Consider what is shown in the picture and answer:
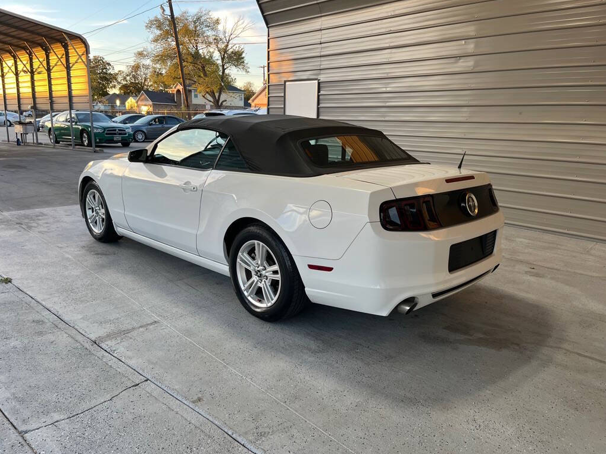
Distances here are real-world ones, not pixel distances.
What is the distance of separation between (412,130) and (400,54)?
1.42 m

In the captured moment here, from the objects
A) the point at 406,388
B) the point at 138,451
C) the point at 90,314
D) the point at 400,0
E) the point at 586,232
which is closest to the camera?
the point at 138,451

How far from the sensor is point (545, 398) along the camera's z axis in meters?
2.61

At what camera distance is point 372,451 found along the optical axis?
2.14 metres

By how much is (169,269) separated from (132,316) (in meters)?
1.12

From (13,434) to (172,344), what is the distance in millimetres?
1051

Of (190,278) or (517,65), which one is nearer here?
(190,278)

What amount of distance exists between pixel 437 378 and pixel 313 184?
4.78ft

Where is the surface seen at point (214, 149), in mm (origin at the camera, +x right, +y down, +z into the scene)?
(-754, -660, 3843)

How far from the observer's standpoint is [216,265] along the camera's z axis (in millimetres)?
3784

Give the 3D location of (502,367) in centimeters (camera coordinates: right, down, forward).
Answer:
(129, 91, 293)

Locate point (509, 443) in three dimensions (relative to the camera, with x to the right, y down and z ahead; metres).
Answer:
(1.02, 1.07, 2.22)

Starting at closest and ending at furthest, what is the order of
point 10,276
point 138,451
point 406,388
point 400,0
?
point 138,451 < point 406,388 < point 10,276 < point 400,0

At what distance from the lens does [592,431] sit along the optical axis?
7.67ft

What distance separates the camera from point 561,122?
6496 mm

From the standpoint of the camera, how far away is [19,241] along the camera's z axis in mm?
5293

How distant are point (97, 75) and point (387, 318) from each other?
258 feet

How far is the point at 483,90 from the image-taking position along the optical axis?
23.7 ft

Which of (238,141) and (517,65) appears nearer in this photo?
(238,141)

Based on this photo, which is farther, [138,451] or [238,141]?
[238,141]

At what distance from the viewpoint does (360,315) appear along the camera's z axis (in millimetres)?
3663

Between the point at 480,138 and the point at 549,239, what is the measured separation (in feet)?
6.49

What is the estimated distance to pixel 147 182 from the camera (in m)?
4.31
